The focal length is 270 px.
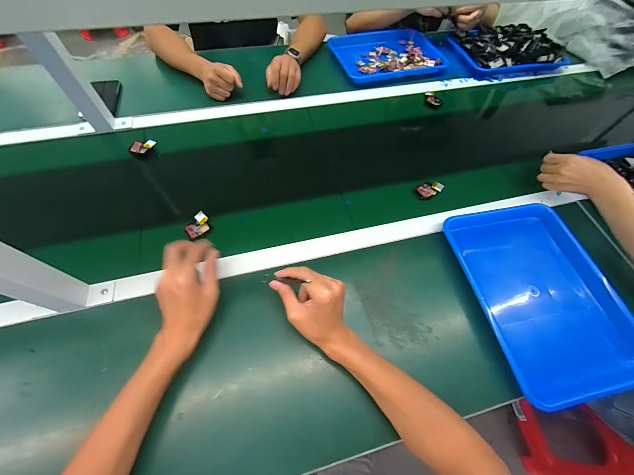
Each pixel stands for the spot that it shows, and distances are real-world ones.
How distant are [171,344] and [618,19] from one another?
1466 millimetres

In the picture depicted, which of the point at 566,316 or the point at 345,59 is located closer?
the point at 566,316

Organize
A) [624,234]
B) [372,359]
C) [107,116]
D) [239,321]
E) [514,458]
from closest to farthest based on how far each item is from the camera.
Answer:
[372,359]
[239,321]
[624,234]
[107,116]
[514,458]

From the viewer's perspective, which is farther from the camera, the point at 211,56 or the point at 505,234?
the point at 211,56

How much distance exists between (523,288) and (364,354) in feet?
1.210

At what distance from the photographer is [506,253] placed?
21.81 inches

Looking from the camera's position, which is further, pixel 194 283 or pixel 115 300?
pixel 115 300

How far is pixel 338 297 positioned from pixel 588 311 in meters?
0.474

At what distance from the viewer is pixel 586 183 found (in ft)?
1.720

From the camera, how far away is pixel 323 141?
680 millimetres

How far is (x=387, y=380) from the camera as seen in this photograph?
1.171ft

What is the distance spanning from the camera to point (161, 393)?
1.175 ft

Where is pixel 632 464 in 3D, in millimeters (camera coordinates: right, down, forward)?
(774, 558, 658)

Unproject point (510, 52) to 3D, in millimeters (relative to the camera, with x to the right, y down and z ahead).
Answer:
(587, -561, 812)

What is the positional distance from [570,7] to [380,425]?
131.4 centimetres

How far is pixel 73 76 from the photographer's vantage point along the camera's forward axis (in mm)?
535

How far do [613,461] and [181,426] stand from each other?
3.480 feet

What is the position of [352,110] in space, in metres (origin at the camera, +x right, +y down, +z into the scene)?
(0.101, -0.362, 0.761)

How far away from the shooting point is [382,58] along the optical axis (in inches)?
33.08

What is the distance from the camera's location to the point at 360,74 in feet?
2.571

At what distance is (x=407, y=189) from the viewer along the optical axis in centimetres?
60.0

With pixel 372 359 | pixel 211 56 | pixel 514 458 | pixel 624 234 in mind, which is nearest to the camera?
pixel 372 359

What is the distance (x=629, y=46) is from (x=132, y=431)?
59.13 inches
